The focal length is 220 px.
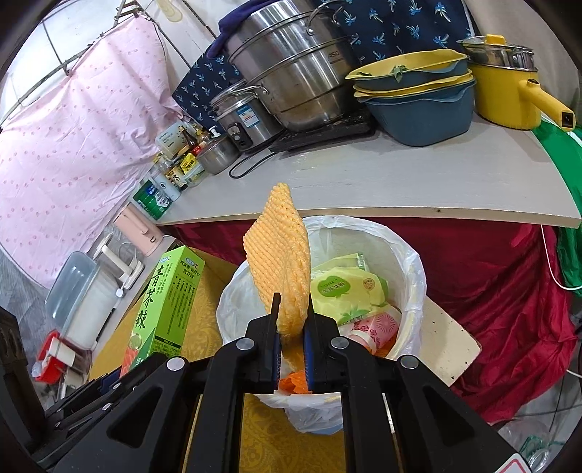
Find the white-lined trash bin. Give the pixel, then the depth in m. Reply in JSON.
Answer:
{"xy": [411, 254], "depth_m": 0.213}

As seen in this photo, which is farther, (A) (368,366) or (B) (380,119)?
(B) (380,119)

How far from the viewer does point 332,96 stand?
1.316 feet

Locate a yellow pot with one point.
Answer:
(509,91)

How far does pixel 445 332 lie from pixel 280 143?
22.48 inches

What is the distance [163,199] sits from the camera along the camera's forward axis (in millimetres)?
980

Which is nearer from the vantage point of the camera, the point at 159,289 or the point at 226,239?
the point at 159,289

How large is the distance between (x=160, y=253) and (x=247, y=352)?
2.938ft

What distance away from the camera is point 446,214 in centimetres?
21.6

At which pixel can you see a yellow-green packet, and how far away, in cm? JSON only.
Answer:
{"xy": [342, 287], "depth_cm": 30.8}

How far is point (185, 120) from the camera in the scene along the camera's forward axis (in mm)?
1116

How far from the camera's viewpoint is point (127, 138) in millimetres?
868

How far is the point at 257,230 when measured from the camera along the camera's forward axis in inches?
7.41

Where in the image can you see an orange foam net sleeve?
(282, 261)

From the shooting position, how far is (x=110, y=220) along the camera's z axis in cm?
85.7

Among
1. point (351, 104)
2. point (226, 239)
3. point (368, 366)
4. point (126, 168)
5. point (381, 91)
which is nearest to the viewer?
point (368, 366)

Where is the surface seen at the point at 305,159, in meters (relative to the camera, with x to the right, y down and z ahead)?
(0.028, -0.192, 0.486)

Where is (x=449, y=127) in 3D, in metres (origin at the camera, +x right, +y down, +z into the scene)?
(0.253, -0.189, 0.261)

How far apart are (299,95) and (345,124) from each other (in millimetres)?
118

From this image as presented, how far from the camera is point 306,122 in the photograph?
0.462 meters

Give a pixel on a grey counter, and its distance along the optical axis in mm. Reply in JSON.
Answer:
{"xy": [382, 178], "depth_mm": 305}

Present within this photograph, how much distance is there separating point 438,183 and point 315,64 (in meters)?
0.335
